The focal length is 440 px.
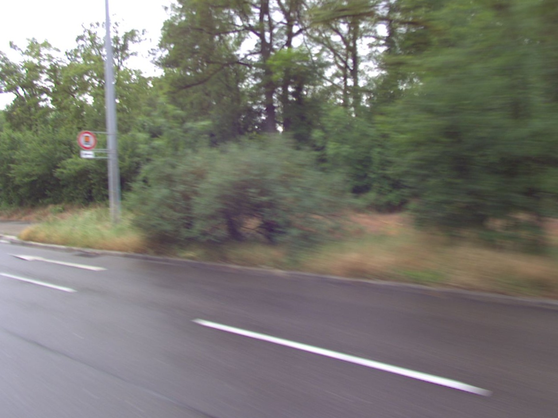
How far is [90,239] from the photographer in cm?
1219

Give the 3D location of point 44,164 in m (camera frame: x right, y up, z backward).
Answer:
(-15.22, 2.81, -27.21)

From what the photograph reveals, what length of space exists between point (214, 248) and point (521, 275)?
20.0 feet

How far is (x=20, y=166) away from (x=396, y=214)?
2743 centimetres

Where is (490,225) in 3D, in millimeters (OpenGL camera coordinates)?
(3318, -251, -7387)

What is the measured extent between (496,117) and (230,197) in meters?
5.05

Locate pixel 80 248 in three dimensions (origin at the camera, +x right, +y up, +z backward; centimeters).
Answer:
(-583, -115, -1253)

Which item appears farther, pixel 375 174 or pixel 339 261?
pixel 375 174

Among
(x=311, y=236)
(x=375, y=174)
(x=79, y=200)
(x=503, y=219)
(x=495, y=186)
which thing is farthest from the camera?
(x=79, y=200)

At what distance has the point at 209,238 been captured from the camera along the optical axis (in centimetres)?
937

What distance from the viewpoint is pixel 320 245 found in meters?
8.71

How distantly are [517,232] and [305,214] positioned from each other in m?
3.73

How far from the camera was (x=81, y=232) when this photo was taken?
13.7 metres

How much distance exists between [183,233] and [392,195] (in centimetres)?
723

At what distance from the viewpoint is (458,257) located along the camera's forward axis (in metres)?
7.16

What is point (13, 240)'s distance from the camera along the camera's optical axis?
15.2m

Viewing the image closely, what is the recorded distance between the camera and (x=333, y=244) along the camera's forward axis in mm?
9542

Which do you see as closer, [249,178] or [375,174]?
[249,178]

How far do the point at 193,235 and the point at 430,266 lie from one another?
543cm

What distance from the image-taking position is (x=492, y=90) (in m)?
6.21

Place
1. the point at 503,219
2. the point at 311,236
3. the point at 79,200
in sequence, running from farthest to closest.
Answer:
the point at 79,200
the point at 311,236
the point at 503,219

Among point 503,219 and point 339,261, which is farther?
point 339,261

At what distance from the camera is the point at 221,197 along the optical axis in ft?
31.9
